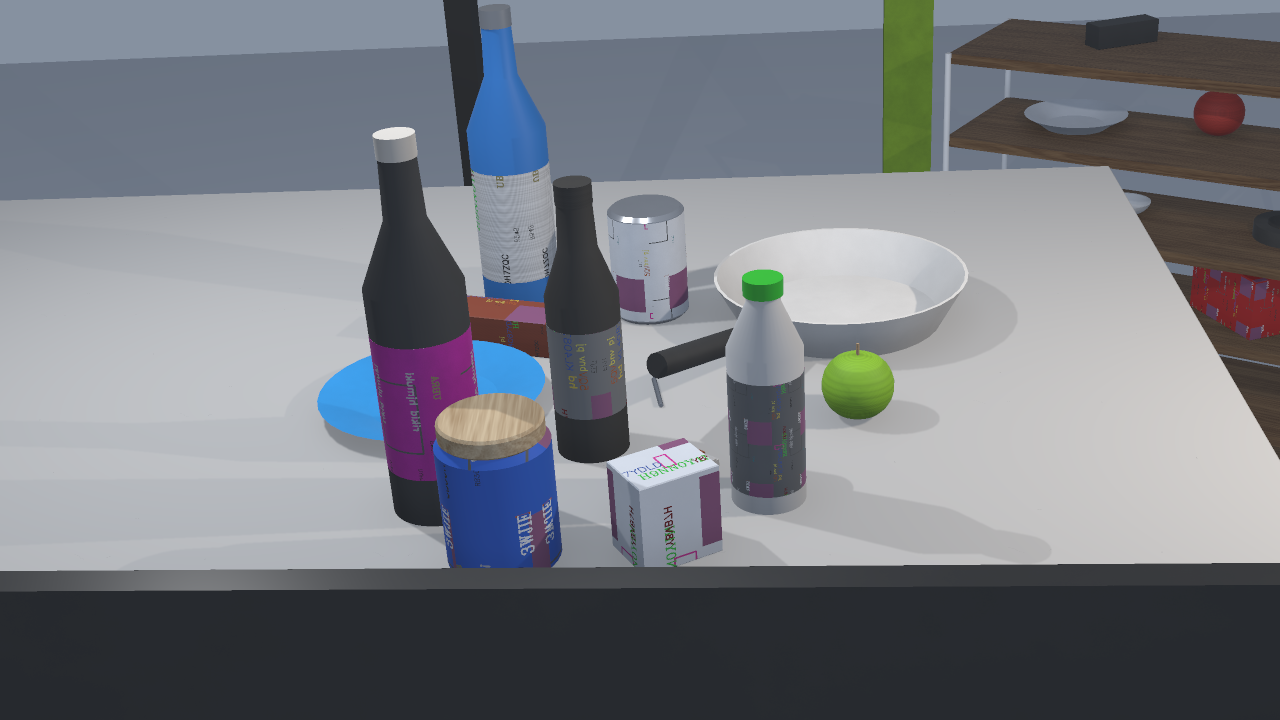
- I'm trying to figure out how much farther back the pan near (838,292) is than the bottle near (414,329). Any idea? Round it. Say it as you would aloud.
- forty-two centimetres
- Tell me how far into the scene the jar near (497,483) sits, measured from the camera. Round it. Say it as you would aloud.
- one hundred eight centimetres
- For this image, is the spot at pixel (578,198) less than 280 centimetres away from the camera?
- yes
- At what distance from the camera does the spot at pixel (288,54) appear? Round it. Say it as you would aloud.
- five hundred eighty-nine centimetres
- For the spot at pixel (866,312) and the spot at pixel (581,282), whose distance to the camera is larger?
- the spot at pixel (866,312)
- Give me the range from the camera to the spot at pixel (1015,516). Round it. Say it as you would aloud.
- one hundred seventeen centimetres
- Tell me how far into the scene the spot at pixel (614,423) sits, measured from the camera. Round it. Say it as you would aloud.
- one hundred twenty-seven centimetres
